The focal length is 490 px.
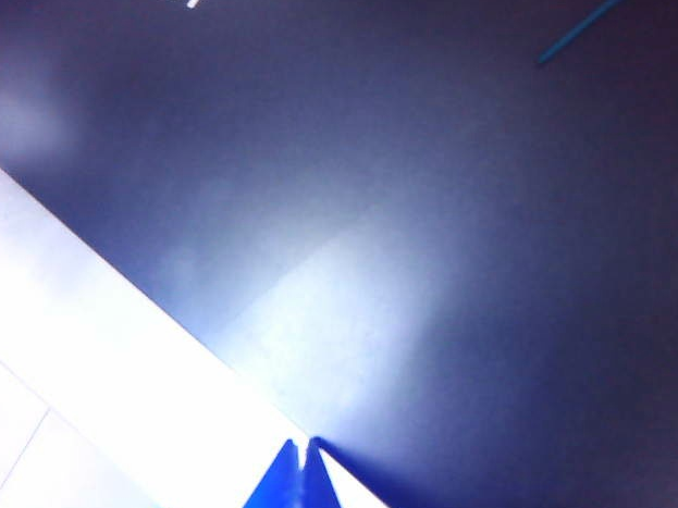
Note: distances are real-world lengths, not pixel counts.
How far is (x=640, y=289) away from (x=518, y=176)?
3.0 cm

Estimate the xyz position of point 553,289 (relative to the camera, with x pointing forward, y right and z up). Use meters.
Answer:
(0.094, 0.041, -0.007)

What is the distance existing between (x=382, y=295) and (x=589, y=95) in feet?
0.188

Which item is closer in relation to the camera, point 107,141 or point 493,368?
point 493,368

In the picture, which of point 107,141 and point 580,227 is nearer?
point 580,227

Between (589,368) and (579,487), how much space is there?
21mm

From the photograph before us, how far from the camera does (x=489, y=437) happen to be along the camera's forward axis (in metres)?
0.092

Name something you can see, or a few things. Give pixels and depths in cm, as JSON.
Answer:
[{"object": "lid", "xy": [427, 211], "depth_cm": 10.3}]

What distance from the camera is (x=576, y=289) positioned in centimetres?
9.3

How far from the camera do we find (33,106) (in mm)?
140

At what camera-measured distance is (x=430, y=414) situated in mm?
96

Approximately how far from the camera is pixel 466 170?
10.2cm

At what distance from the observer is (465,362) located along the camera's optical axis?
0.095m

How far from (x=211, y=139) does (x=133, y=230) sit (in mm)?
29

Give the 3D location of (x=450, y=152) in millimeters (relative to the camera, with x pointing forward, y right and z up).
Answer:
(104, 23, 21)

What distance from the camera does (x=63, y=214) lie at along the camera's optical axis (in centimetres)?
12.9

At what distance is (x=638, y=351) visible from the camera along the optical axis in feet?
0.288
